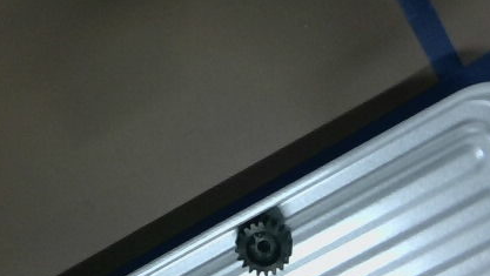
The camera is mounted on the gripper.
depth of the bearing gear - 21.0 cm
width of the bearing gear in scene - 2.1 cm
